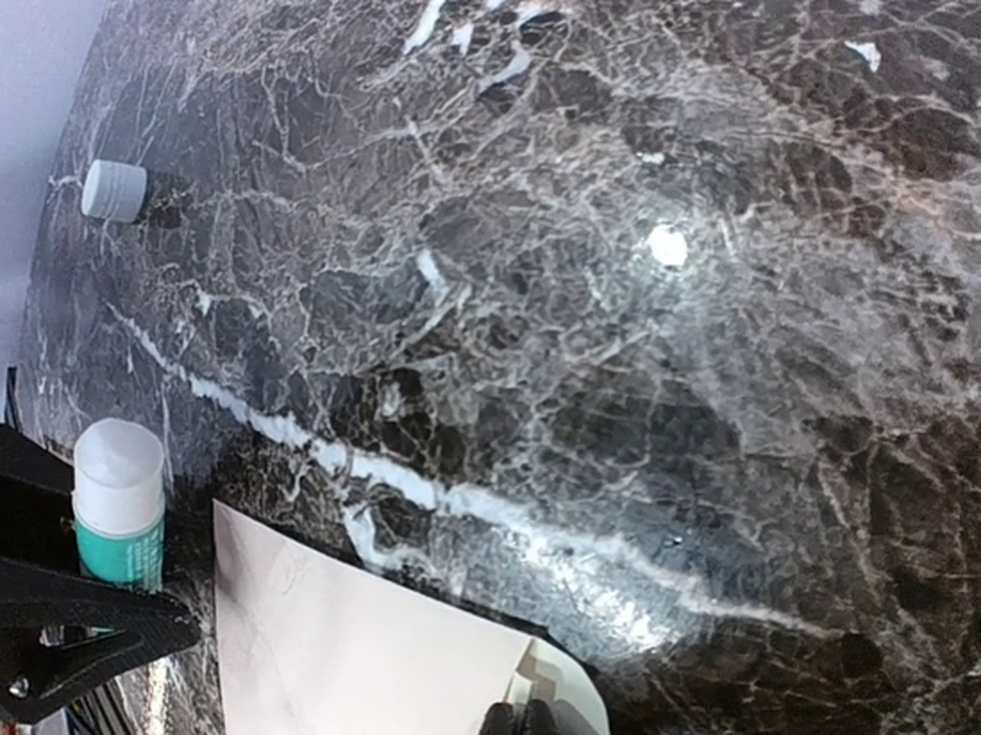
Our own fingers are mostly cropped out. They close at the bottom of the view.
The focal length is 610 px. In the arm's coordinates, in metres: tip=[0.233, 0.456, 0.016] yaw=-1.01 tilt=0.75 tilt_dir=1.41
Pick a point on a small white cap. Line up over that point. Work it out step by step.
Small white cap: at (117, 185)
Where the gripper would land: (529, 718)
Gap right in the picture ≈ -0.183 m
Gap up in the picture ≈ 0.146 m
Picture right, in the arm's axes = (cos(yaw), sin(yaw)) = (cos(-1.01), sin(-1.01)) = (0.532, -0.847)
Picture up, in the arm's axes = (-sin(yaw), cos(yaw)) = (0.847, 0.532)
Move = gap right × picture right + gap up × picture up = -0.183 × (0.532, -0.847) + 0.146 × (0.847, 0.532) = (0.026, 0.233) m
Goal = tip + move = (0.233, 0.456) + (0.026, 0.233) = (0.259, 0.689) m
Distance to move = √(0.026² + 0.233²) = 0.234 m
Lined up to begin with (within 0.02 m)? 0.234 ≥ 0.02, so no
